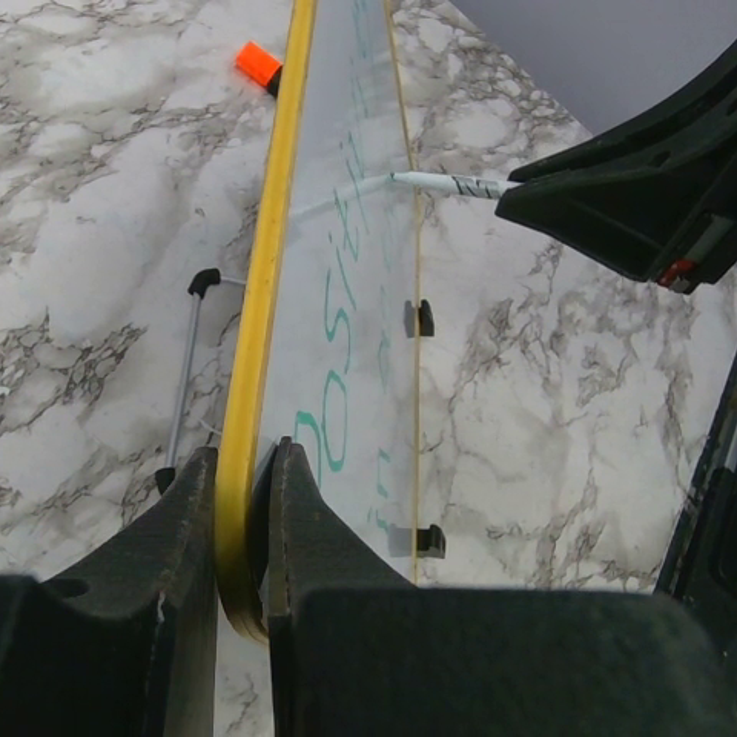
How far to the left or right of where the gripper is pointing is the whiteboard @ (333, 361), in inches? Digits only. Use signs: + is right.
0.9
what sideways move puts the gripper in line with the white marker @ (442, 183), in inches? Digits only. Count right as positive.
3.8
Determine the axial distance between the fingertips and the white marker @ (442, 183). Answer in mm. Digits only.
227
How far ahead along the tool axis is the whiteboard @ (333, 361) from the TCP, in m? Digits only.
0.050
